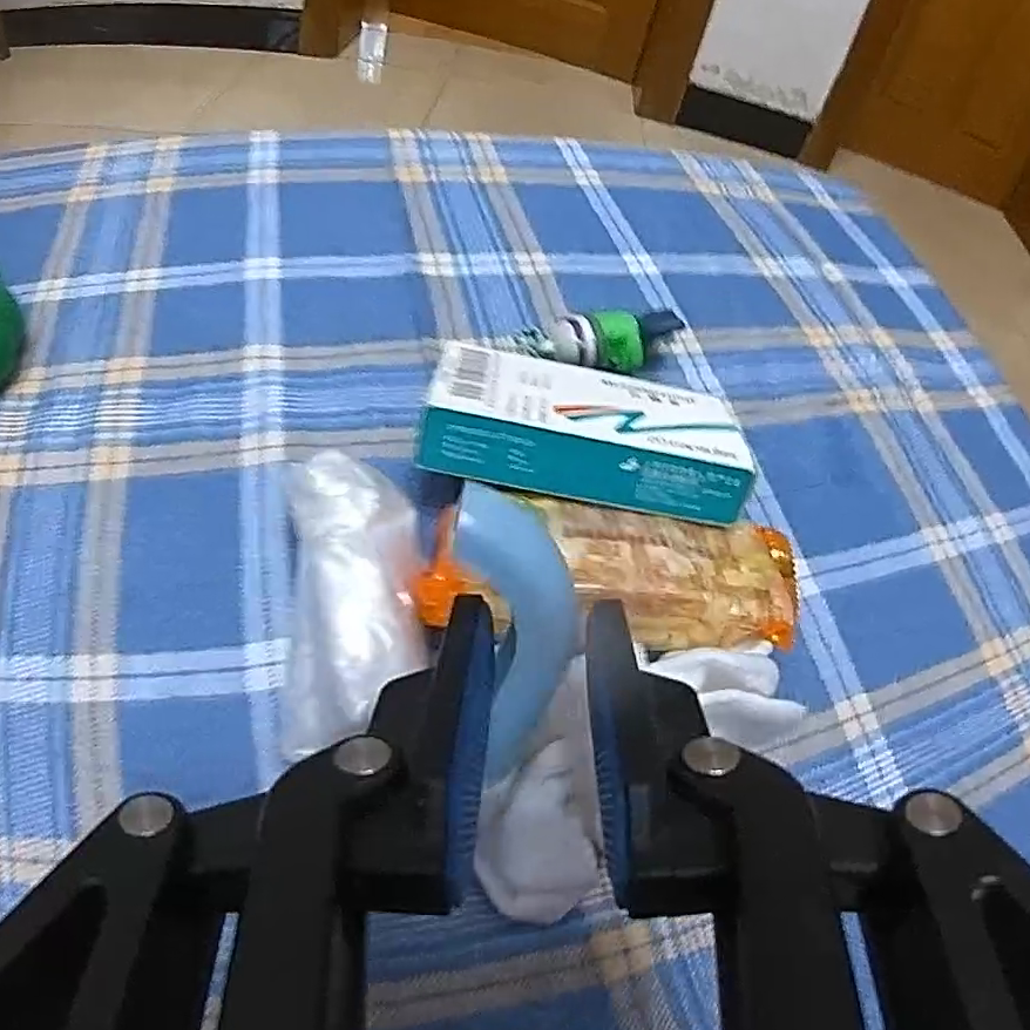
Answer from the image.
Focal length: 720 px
- What's the camera depth reading for the teal-and-white box at [590, 436] (centimetres)? No need to be exact. Just the number.
= 18
- Length of the teal-and-white box at [590, 436] (centimetres)? No need to be exact. Just the number.
= 9
- What is the distance between the camera and the blue plaid table at [28, 596] (centimetres)? No need to be exact. Just the number.
= 15
- What is the Euclidean distance between the orange snack packet at [673, 580] and the teal-and-white box at [590, 436] (centimetres)? No need to be exact. Just the number.
= 4
- Please report the distance between the lens and the orange snack packet at [673, 580]. Give it in centimetres. No need to be exact. Just the number.
= 17
